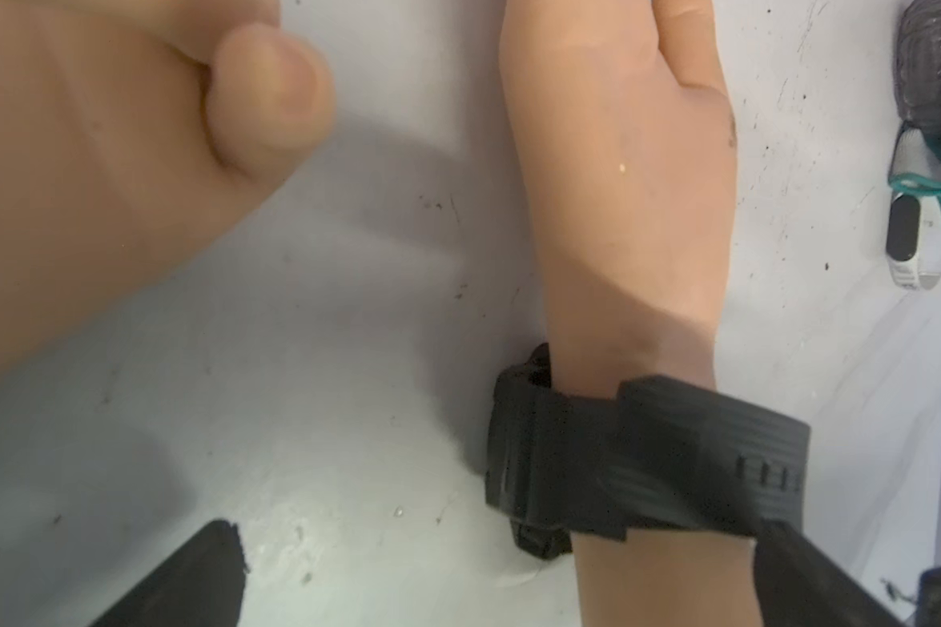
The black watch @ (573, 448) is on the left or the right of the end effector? right
